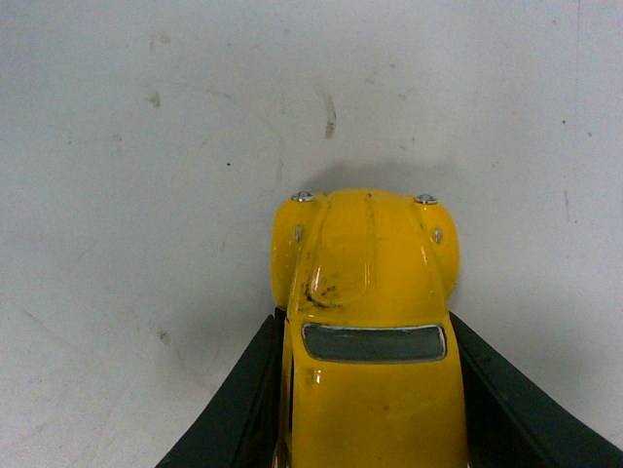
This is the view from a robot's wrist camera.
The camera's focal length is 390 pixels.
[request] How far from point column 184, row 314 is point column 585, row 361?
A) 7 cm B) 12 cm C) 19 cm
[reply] B
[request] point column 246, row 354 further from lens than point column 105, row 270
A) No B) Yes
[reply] A
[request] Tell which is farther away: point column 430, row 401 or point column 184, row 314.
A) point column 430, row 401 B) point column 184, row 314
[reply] B
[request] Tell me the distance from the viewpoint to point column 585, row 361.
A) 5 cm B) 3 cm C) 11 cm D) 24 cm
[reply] C
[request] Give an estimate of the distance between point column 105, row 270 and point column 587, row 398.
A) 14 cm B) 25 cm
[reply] A
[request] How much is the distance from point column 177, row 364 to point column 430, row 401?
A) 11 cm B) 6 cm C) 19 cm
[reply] B
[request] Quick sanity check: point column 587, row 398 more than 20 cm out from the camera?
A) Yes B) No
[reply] B
